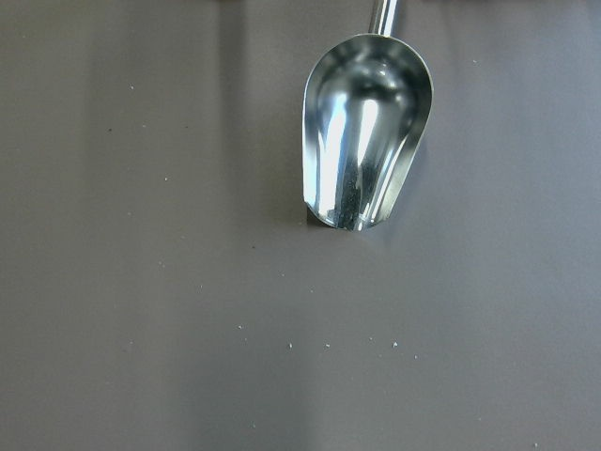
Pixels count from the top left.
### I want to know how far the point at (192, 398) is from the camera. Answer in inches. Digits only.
13.4

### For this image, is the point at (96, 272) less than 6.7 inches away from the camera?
No.

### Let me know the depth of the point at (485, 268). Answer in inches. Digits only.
13.4

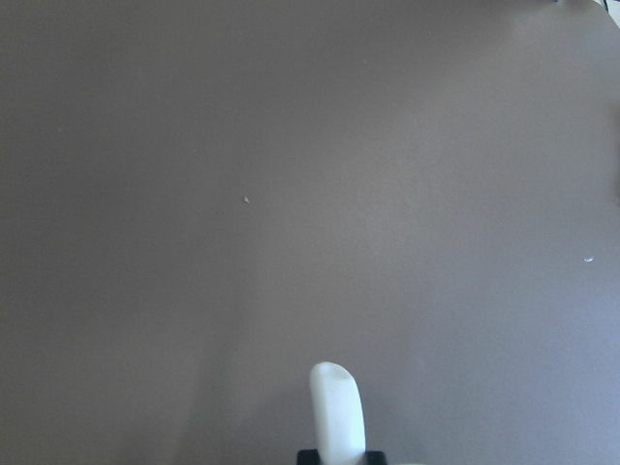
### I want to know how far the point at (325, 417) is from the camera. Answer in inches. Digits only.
6.2

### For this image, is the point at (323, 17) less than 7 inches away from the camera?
No.

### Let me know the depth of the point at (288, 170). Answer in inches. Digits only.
11.1

